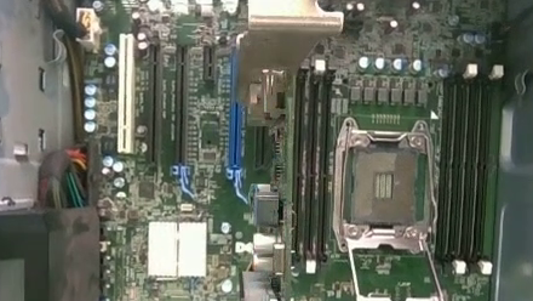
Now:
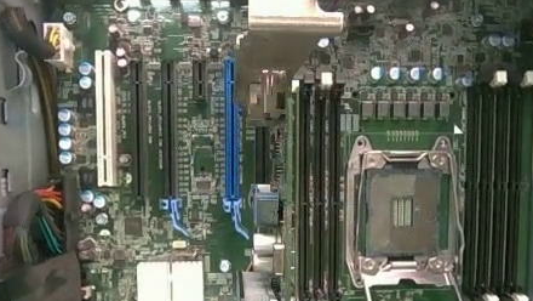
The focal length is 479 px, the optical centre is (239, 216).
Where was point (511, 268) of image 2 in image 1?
[479, 239]
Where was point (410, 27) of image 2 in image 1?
[394, 23]
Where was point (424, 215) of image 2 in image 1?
[403, 189]
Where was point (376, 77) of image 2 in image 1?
[363, 66]
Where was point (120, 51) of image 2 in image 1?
[141, 35]
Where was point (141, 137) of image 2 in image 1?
[156, 112]
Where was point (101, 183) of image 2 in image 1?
[120, 150]
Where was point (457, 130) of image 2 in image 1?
[433, 115]
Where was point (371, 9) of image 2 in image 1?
[360, 6]
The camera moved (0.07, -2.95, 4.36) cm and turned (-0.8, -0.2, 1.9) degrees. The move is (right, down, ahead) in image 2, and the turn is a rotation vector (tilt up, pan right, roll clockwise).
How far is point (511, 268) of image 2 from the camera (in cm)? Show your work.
In image 1: (479, 239)
Lens distortion: small
Corrected for the turn = (479, 239) rotated by (0.8, 0.2, -1.9) degrees = (482, 224)
Parallax in y = 224 - 268 = -44 px
Pixels from centre = 224 - 216 = 8 px
Depth = (focal length * move down - pixels from centre * move ahead) / parallax = (479 * (-2.95) - 8 * 4.36) / (-44) = (-1413.05 - 34.88) / (-44) = -1447.93 / (-44) = 32.9 cm
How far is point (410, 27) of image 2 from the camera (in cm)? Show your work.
In image 1: (394, 23)
Lens distortion: small
Corrected for the turn = (394, 23) rotated by (0.8, 0.2, -1.9) degrees = (390, 10)
Parallax in x = 390 - 410 = -20 px
Pixels from centre = 390 - 239 = 151 px
Depth = (focal length * move right - pixels from centre * move ahead) / parallax = (479 * 0.07 - 151 * 4.36) / (-20) = (33.53 - 658.36) / (-20) = -624.83 / (-20) = 31.2 cm
